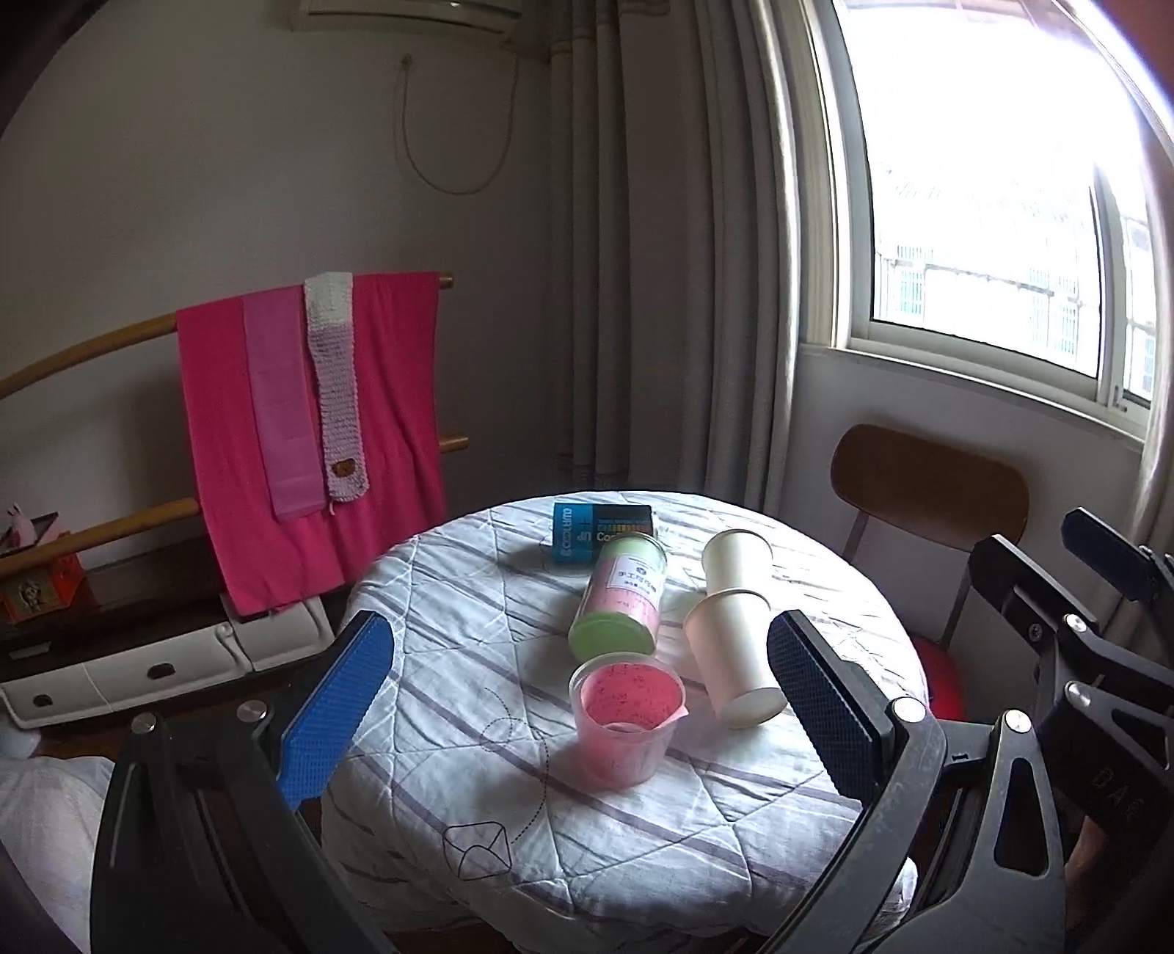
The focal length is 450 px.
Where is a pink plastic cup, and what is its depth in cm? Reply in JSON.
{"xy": [625, 697], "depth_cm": 27.7}
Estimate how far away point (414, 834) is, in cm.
20.1
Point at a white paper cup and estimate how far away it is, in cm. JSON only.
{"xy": [727, 627], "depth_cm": 29.9}
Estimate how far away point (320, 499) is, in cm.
102.1
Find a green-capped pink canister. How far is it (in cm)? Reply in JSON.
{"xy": [617, 617], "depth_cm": 31.7}
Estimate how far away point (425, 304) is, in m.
1.095
